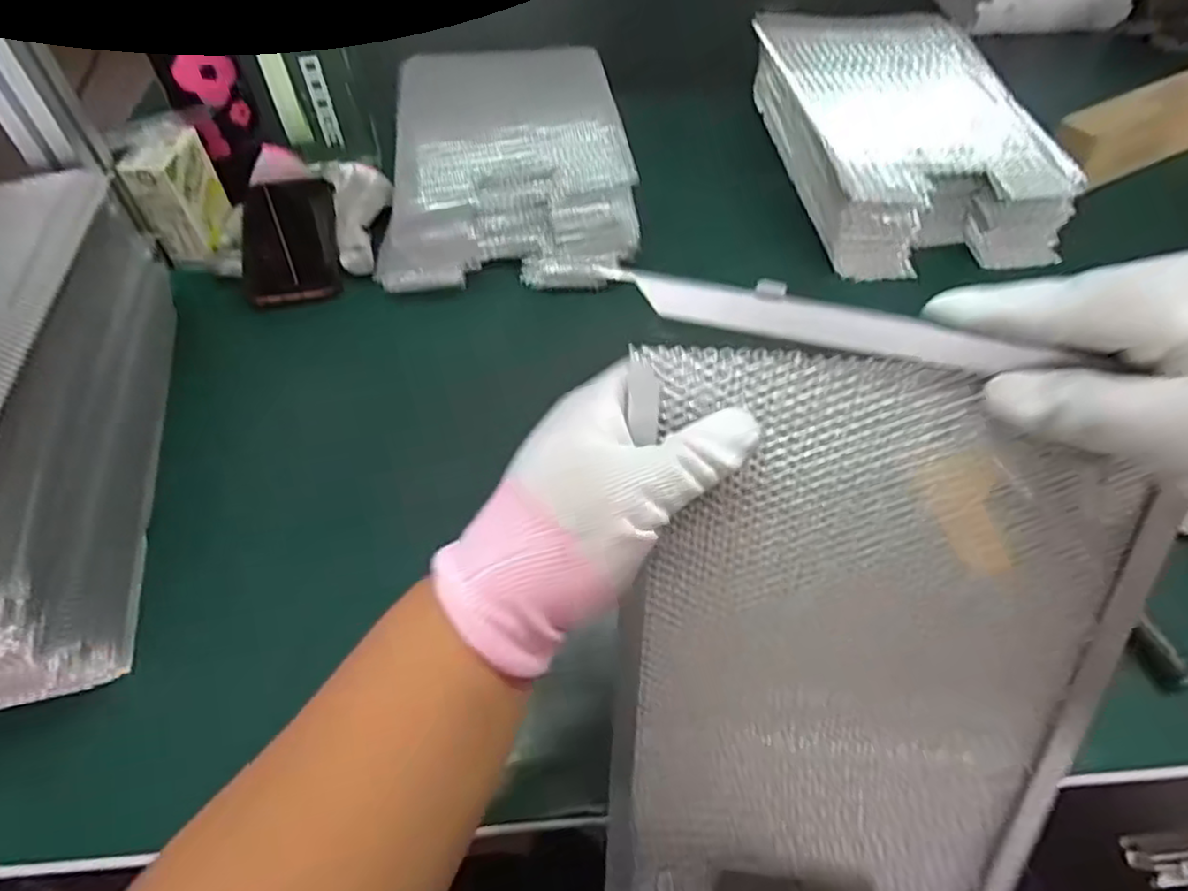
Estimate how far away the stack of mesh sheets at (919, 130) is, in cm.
70.8
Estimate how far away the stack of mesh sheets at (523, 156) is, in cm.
68.1
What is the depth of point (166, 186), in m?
0.596
